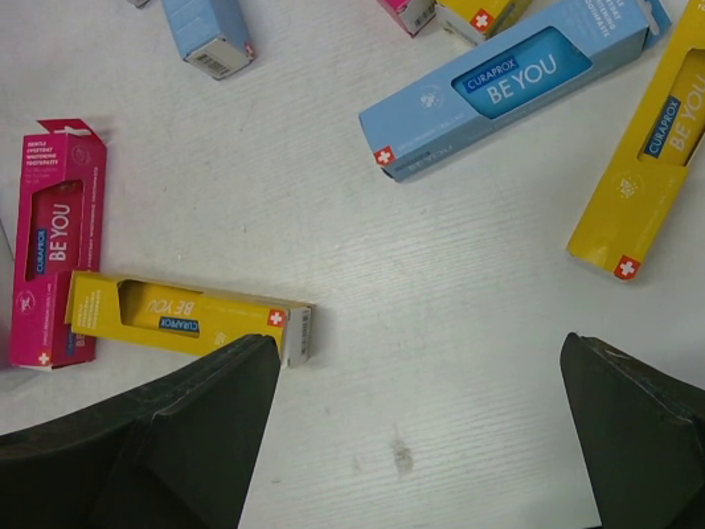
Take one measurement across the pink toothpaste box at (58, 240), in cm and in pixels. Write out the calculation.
True span ≈ 17.4 cm
Opposite edges: (51, 368), (66, 119)
Span in pixels = sqrt((66 - 51)^2 + (368 - 119)^2) = 249 px
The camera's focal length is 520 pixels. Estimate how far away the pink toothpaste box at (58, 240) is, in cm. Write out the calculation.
Depth = focal length * true span / span in pixels = 520 * 17.4 / 249 = 36.3 cm
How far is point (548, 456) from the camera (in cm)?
29.3
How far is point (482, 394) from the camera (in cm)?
30.4
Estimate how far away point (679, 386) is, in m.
0.098
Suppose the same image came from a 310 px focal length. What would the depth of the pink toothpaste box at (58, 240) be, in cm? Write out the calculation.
Depth = focal length * true span / span in pixels = 310 * 17.4 / 249 = 21.7 cm
